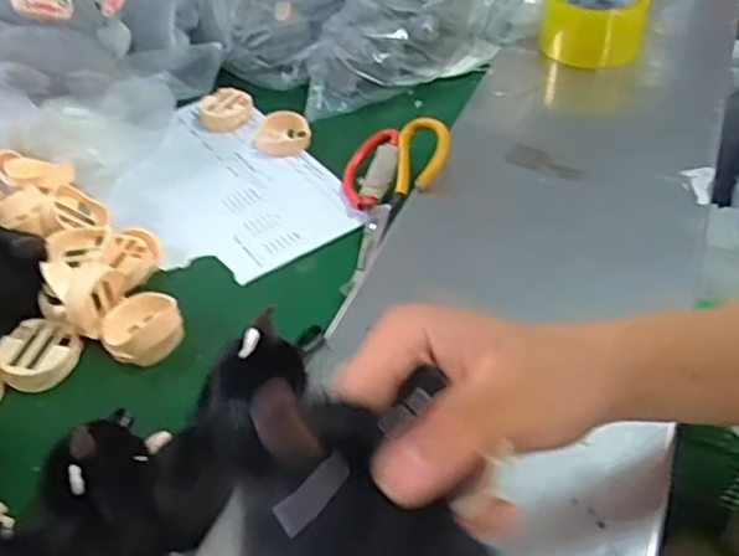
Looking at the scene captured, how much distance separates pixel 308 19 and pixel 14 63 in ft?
0.995

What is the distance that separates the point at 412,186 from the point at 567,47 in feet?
1.084

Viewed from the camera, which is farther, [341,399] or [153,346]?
[153,346]

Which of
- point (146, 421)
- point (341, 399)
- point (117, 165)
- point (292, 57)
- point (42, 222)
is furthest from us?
point (292, 57)

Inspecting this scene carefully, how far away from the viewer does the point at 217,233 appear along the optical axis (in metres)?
0.636

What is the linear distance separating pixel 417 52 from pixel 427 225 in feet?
0.913

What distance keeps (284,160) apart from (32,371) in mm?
318

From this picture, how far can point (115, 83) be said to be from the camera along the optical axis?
752mm

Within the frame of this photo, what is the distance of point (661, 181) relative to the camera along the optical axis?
0.621 meters

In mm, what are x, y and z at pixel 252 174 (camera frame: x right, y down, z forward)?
(-116, -103, 698)

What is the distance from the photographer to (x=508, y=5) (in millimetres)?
816

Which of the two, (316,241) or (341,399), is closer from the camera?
(341,399)

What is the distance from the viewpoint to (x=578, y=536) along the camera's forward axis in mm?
397

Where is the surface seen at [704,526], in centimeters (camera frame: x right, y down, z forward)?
(49.2, 36.4, 103.1)

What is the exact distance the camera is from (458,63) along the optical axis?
0.811 m

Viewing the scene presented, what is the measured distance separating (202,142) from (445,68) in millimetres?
289

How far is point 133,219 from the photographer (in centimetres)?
65.3

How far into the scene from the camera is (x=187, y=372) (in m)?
0.534

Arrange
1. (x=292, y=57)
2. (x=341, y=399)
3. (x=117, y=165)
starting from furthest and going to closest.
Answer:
(x=292, y=57) > (x=117, y=165) > (x=341, y=399)

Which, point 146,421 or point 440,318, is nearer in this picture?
point 440,318

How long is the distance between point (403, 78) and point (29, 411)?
50.9 cm

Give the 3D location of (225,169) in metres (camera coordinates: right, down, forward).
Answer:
(-0.145, -0.109, 0.708)

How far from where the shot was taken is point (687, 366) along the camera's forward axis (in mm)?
318
